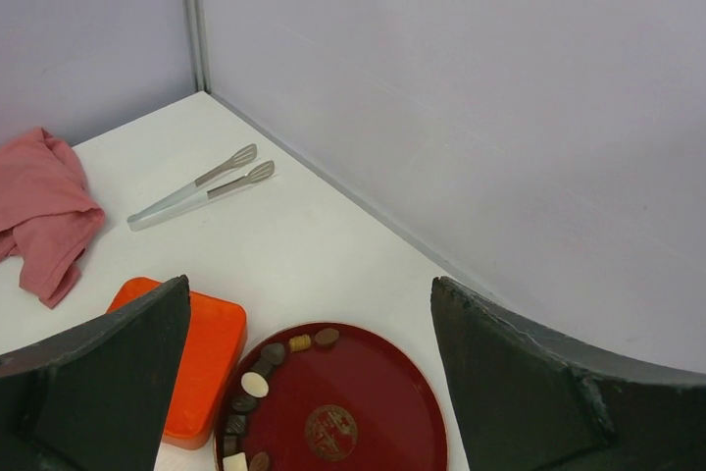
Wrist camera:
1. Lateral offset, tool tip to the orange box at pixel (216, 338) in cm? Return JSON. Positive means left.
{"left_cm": 12.8}
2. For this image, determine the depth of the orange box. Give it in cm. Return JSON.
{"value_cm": 56.2}
